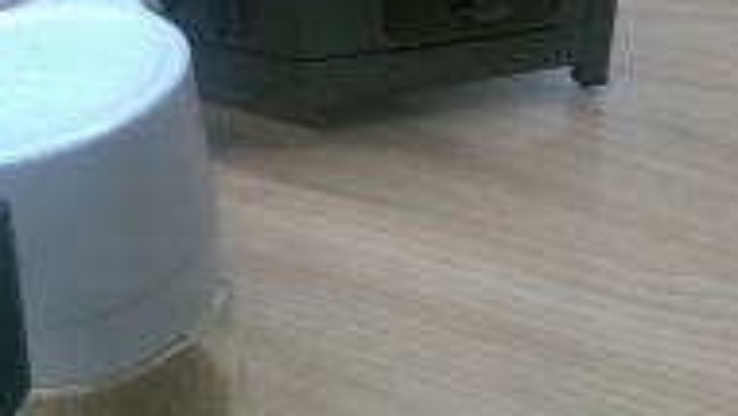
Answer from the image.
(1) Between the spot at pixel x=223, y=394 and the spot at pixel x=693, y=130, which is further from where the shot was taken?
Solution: The spot at pixel x=693, y=130
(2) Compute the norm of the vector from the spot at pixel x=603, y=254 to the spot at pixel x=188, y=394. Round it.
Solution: 7 inches
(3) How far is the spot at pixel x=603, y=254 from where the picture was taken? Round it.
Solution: 12 inches
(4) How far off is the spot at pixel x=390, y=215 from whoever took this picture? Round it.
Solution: 13 inches
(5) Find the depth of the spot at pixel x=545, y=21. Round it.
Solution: 14 inches
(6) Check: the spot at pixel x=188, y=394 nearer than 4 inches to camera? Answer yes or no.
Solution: No
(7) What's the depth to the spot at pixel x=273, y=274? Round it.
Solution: 12 inches
